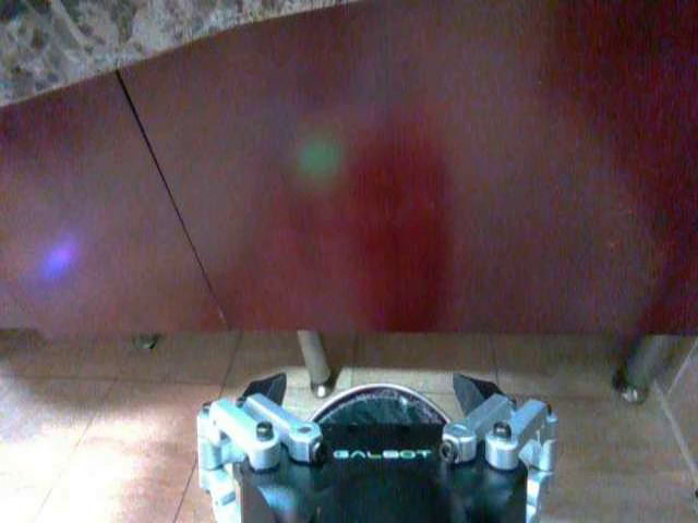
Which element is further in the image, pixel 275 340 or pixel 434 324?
pixel 275 340

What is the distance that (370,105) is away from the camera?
39.4cm

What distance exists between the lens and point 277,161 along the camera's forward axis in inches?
17.64

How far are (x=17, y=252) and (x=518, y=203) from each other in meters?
0.791

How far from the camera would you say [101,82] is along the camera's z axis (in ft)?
1.395

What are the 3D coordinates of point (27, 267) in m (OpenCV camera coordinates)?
(-0.566, -0.002, 0.621)

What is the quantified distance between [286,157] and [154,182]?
199 mm

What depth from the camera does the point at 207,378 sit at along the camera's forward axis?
858mm

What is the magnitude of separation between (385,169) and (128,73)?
31.4 centimetres

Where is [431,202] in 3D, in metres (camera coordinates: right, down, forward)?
(0.101, -0.063, 0.447)

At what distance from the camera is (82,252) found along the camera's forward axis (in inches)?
22.98

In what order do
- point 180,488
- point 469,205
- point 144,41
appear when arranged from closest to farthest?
point 144,41 → point 469,205 → point 180,488

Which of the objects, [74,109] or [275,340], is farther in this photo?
[275,340]

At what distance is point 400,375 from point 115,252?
56.1cm

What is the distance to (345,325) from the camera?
591 millimetres

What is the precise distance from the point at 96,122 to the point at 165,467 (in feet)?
1.785

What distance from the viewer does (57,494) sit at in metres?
0.754

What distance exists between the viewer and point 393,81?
0.377m

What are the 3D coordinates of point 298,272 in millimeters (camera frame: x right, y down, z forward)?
(-80, 4, 543)

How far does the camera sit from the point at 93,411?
0.860 meters

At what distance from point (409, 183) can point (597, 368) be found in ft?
1.761

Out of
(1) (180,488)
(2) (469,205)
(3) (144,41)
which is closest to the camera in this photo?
(3) (144,41)

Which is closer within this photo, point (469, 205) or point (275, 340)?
point (469, 205)
